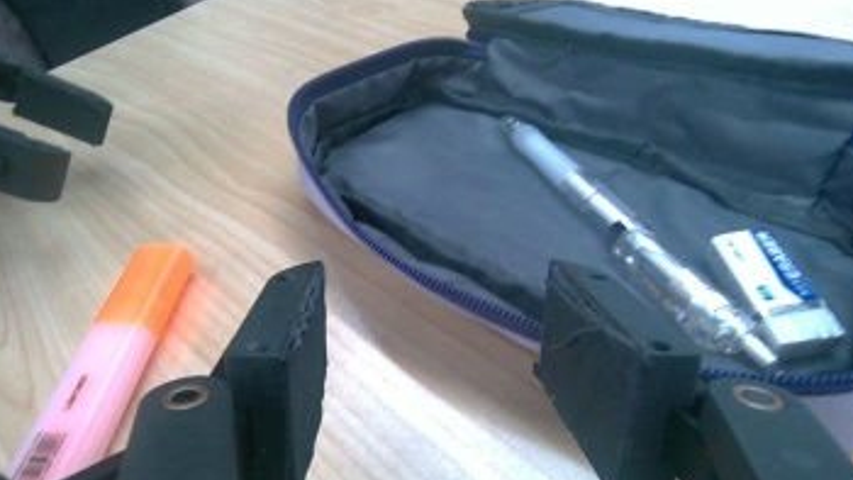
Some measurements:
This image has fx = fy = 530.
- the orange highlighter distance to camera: 16.4cm.
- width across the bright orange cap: 2.2cm.
